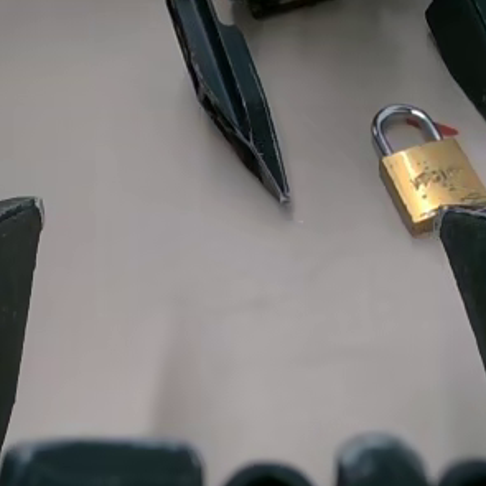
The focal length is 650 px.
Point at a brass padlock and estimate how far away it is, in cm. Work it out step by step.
Location: (429, 177)
Edges: (385, 182), (458, 145)
Size in the image = sqrt((458 - 385)**2 + (182 - 145)**2) = 82 px
True size ~ 2.4 cm
Distance from the camera = focal length * true size / size in the image = 650 * 2.4 / 82 = 19.0 cm
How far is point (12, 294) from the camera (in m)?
0.087
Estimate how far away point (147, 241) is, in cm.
17.8
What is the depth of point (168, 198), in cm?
18.5
